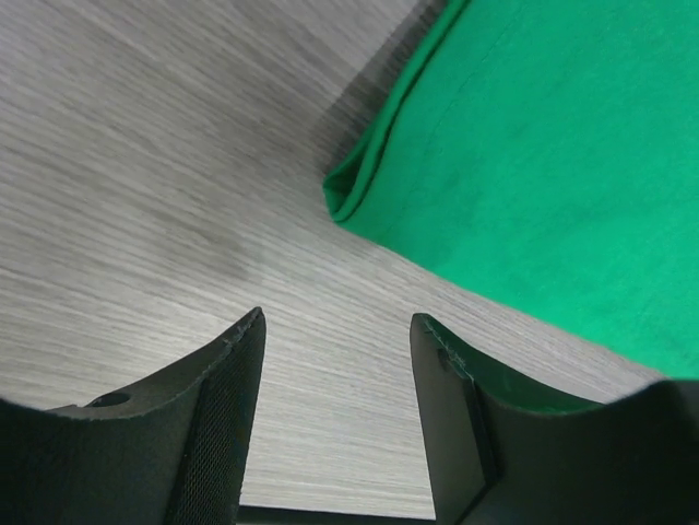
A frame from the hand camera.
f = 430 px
From the spot at (392, 313) to the green t-shirt at (547, 142) it is 4 inches.
From the spot at (301, 186) to the spot at (563, 223) it is 5 inches.
From the spot at (591, 243) to the spot at (683, 291) it is 4 inches.
From the spot at (120, 221) to the spot at (528, 34) it is 5 inches.
The green t-shirt at (547, 142) sits 6 inches from the camera.
Of the spot at (120, 221) and the spot at (683, 291), the one in front from the camera's view is the spot at (120, 221).
Between the spot at (392, 313) and the spot at (301, 186), the greater distance from the camera belongs to the spot at (392, 313).
The camera's distance to the spot at (528, 34) comes out to 5 inches.
